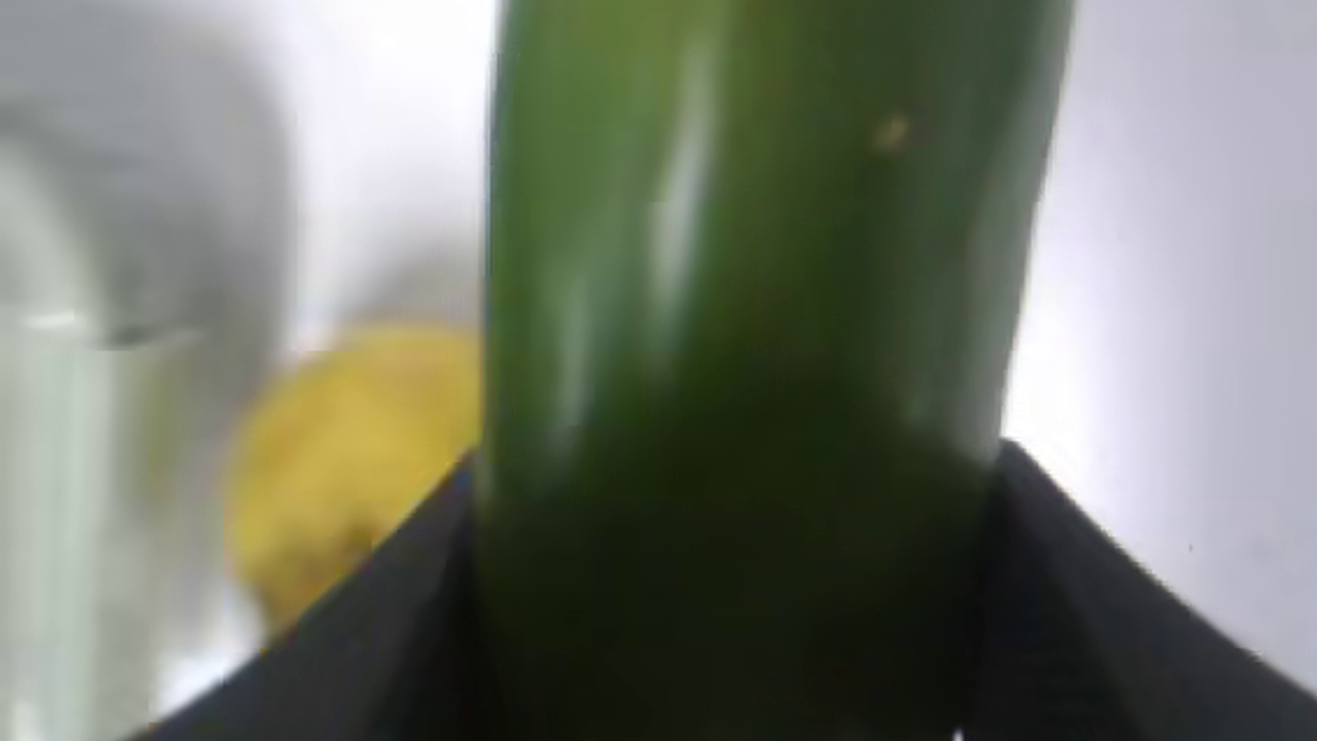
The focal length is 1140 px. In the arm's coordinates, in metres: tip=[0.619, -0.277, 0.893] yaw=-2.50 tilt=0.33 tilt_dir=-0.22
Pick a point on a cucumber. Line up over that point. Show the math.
Cucumber: pixel (767, 221)
Where the gripper would land: (737, 510)
Offset right in the image ≈ 0.009 m
Offset up in the image ≈ 0.036 m
Image right, in the arm's axes = (cos(yaw), sin(yaw)) = (cos(-2.50), sin(-2.50)) = (-0.801, -0.598)
Image up, in the arm's axes = (-sin(yaw), cos(yaw)) = (0.598, -0.801)
Move = offset right × image right + offset up × image up = 0.009 × (-0.801, -0.598) + 0.036 × (0.598, -0.801) = (0.014, -0.034) m
Target = tip + move = (0.619, -0.277) + (0.014, -0.034) = (0.633, -0.311) m
Distance to move = √(0.014² + (-0.034)²) = 0.037 m
Lined up already (within 0.02 m)? 0.037 ≥ 0.02, so no
